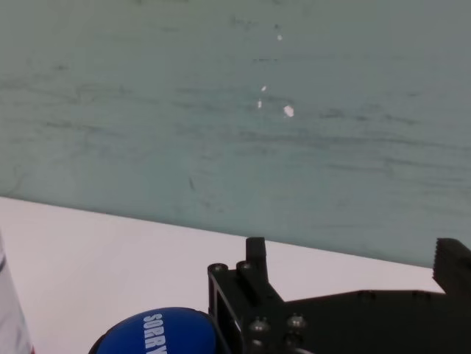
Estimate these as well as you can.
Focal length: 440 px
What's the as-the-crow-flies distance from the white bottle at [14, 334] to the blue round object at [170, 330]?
approx. 0.103 m
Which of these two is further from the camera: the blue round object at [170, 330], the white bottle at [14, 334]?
the blue round object
